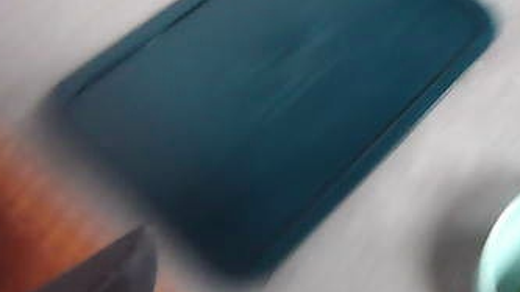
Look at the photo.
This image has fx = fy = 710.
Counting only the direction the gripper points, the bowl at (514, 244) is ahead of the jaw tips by 24.2 cm.
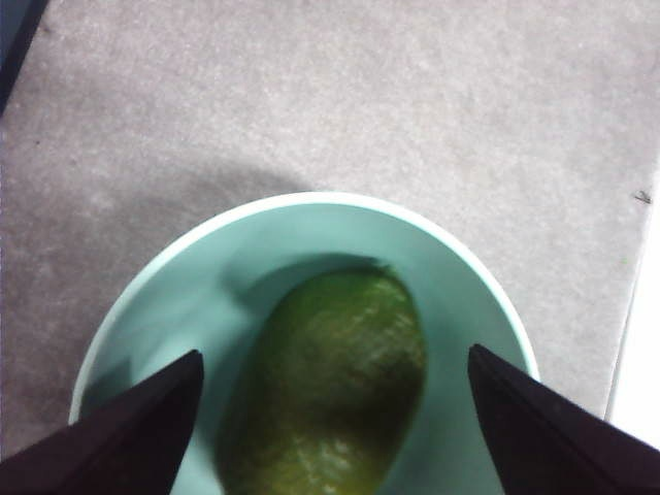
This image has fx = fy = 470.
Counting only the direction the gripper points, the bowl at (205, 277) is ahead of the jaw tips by 2.7 cm.
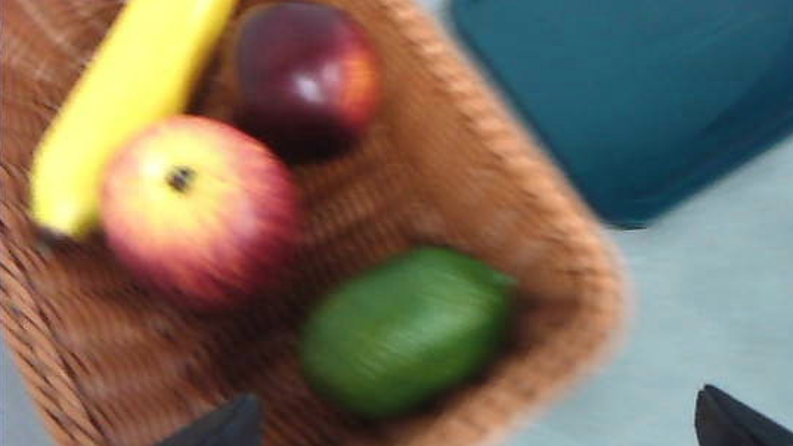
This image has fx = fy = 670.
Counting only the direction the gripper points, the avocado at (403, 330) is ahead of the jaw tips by 11.3 cm.
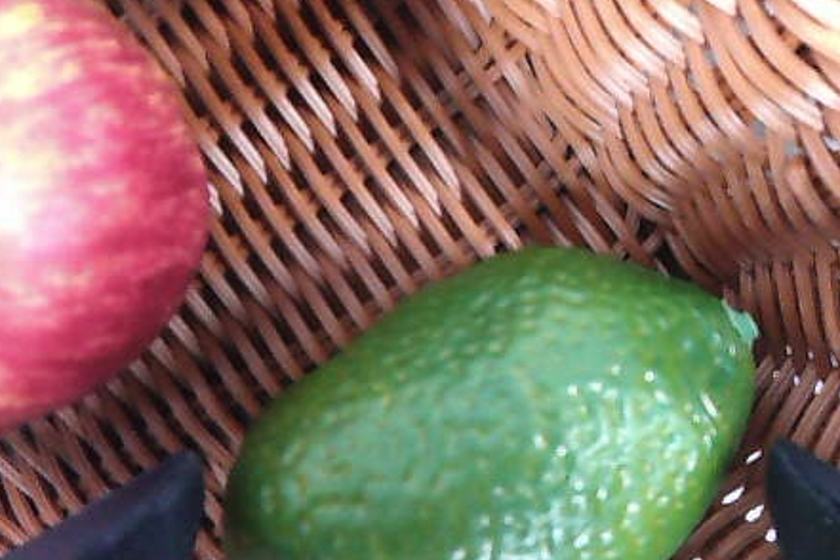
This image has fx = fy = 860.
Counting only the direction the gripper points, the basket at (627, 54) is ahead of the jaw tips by 3.6 cm.
